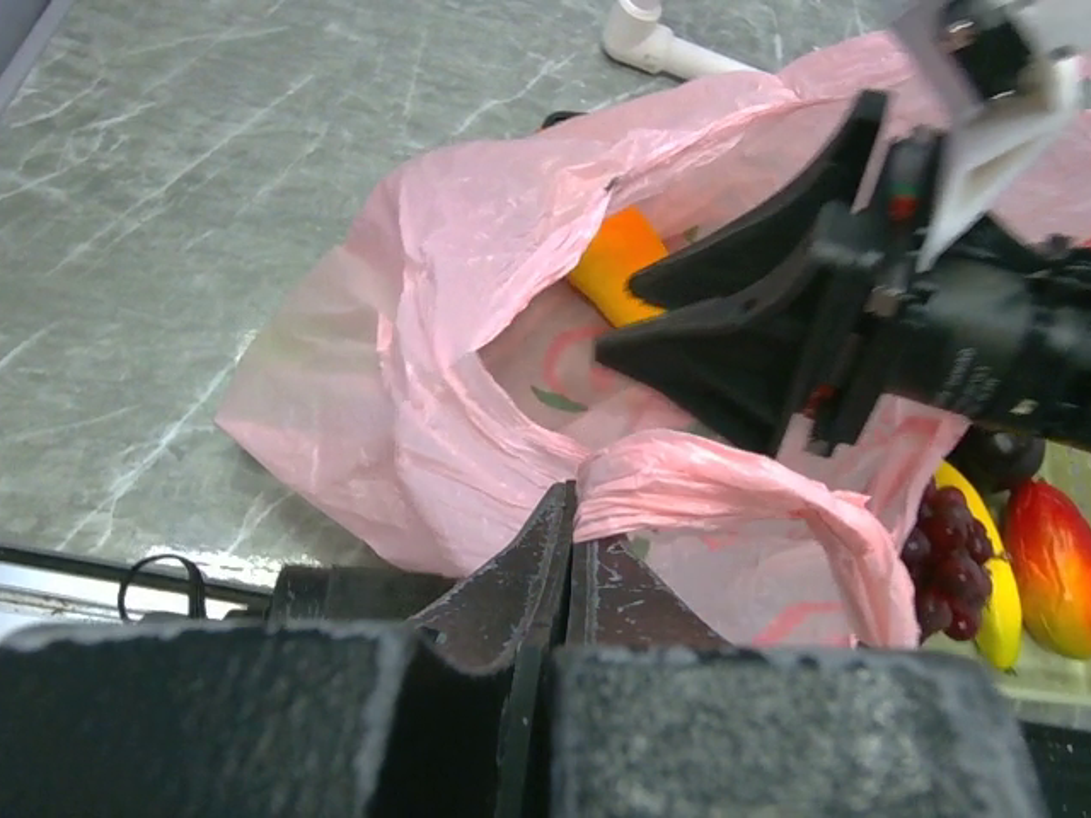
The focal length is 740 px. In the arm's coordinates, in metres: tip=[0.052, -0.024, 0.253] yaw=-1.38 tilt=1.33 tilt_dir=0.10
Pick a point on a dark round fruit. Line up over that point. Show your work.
Dark round fruit: at (1001, 457)
Where the gripper would land: (583, 499)
Offset right in the image ~ 0.348 m
Offset up in the image ~ 0.128 m
Image right, in the arm's axes = (cos(yaw), sin(yaw)) = (cos(-1.38), sin(-1.38)) = (0.190, -0.982)
Image up, in the arm's axes = (-sin(yaw), cos(yaw)) = (0.982, 0.190)
Move = offset right * image right + offset up * image up = 0.348 * (0.190, -0.982) + 0.128 * (0.982, 0.190) = (0.192, -0.317) m
Target = tip + move = (0.052, -0.024) + (0.192, -0.317) = (0.244, -0.341) m
Distance to move = sqrt(0.192**2 + (-0.317)**2) = 0.371 m
Lined up to begin with (within 0.02 m)? 0.371 >= 0.02, so no
